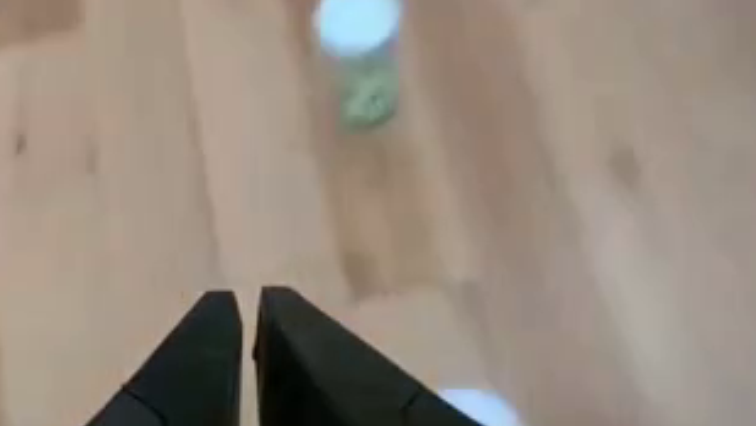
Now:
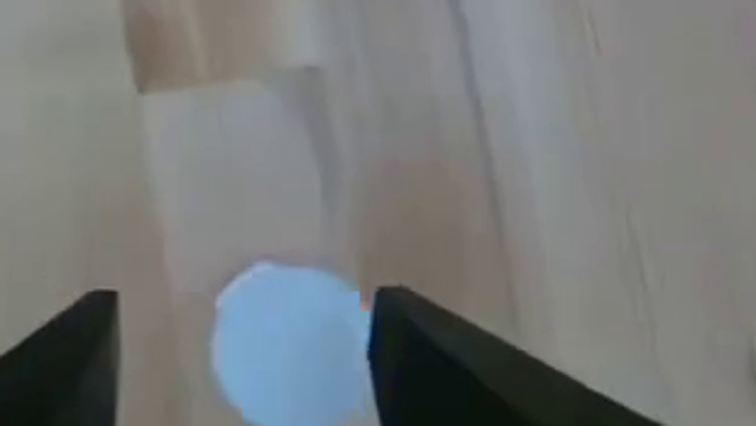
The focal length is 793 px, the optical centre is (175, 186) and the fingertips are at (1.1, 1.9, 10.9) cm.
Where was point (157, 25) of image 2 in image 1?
[362, 258]
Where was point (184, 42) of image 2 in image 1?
[381, 268]
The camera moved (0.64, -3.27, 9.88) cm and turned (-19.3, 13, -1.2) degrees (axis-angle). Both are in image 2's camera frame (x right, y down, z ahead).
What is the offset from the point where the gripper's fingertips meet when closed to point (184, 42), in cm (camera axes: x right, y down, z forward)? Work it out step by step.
Same point in image 1: (381, 268)
Lens distortion: small
With the camera's turn undone = (381, 268) rotated by (19.3, -13, 1.2) degrees = (198, 0)
Shift in y = 0 - 42 = -42 px
Pixels from centre = 0 - 186 = -186 px
Depth = (focal length · move down - pixels from centre · move ahead) / shift = (793 · (-3.27) - (-186) · 9.88) / (-42) = (-2593.11 - (-1837.68)) / (-42) = -755.43 / (-42) = 18.0 cm
Right of the camera = (x - centre x) · depth / focal length = (184 - 175) · 18.0 / 793 = 0.2 cm
Down from the camera = (y - centre y) · depth / focal length = (42 - 186) · 18.0 / 793 = -3.3 cm
Offset = (right, down, depth) - fingertips = (0.2, -3.3, 18.0) - (1.1, 1.9, 10.9) = (-0.9, -5.2, 7.1) cm
Between the fingers? no
